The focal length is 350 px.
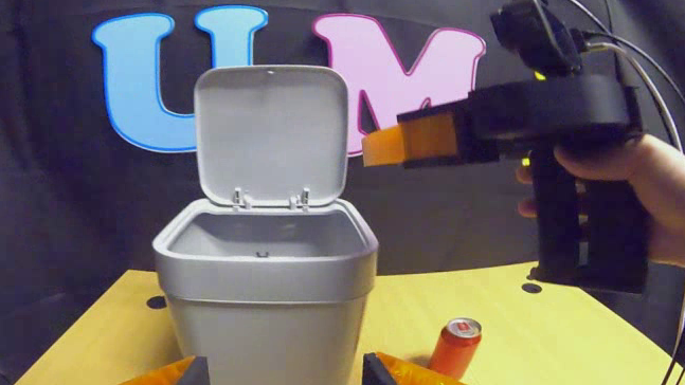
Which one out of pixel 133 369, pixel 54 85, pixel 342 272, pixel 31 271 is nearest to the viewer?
pixel 342 272

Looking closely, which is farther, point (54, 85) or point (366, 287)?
point (54, 85)

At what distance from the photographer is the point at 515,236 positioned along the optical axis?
827mm

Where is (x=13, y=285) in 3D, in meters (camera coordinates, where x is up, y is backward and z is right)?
(-0.249, -0.485, -0.767)

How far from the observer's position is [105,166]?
1.820 feet

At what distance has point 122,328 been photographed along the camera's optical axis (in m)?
0.478

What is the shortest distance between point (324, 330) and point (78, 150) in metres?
0.616

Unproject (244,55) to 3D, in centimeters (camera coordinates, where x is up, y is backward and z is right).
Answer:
(27.9, -53.7, -16.5)

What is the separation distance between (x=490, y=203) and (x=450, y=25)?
461 millimetres

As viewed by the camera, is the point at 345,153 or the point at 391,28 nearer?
the point at 345,153

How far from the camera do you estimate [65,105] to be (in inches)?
19.02

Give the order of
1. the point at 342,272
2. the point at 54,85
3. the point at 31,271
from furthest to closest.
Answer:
the point at 31,271 → the point at 54,85 → the point at 342,272

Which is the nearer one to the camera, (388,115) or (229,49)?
(229,49)

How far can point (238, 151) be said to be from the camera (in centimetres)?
41.4

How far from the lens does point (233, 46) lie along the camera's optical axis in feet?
1.730

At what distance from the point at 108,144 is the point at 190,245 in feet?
1.244

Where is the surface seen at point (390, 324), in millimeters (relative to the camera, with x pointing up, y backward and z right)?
(-291, -619, 102)

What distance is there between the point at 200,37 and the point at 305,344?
57.2cm

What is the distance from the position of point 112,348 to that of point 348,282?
46.5 cm

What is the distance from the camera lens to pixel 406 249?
0.783m

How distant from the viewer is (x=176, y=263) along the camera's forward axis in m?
0.244

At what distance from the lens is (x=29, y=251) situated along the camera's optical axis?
21.14 inches

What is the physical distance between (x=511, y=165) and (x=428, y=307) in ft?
1.351
